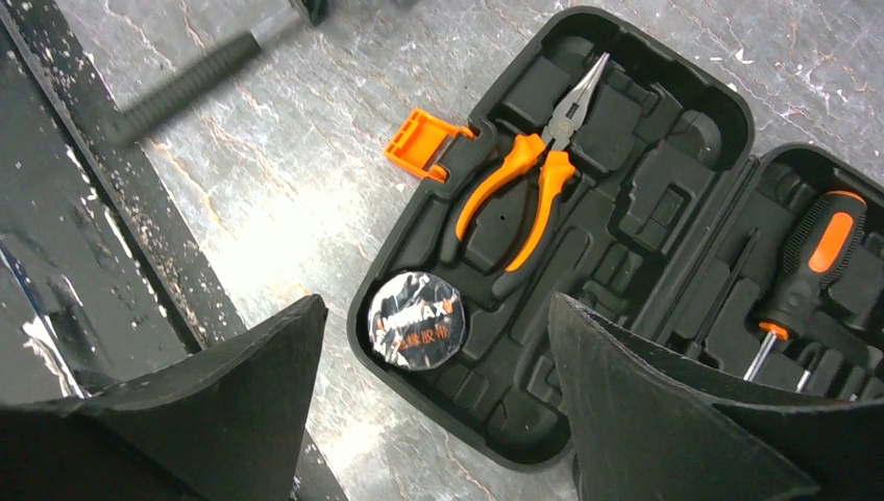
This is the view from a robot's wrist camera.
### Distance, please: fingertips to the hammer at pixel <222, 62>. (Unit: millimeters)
238

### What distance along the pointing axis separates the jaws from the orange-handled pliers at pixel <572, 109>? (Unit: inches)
6.1

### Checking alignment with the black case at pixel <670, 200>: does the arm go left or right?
right

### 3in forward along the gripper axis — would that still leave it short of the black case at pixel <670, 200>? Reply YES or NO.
YES

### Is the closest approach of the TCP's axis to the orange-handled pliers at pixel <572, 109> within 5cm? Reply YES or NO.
NO

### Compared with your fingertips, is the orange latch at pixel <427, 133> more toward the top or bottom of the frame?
top

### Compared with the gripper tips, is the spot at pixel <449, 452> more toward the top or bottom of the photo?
bottom

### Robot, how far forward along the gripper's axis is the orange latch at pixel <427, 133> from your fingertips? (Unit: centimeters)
15.5

